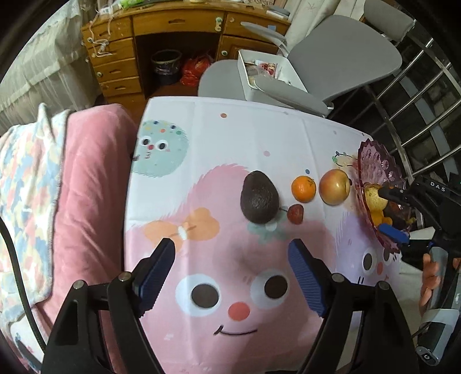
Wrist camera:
Could you figure out which of the white box and the tangerine near (303, 186) is farther away? Reply in plain English.

It's the white box.

Could you figure out which of the apple near (335, 183) and the dark pebbly avocado near (260, 203) is farther away? Reply in plain English.

It's the apple.

Width of the dark pebbly avocado near (260, 203) greater than 3.1 centimetres?

Yes

What is the Euclidean distance between the apple near (335, 183) and the white box near (287, 74)? Reply in plain English.

My estimate is 68.8 centimetres.

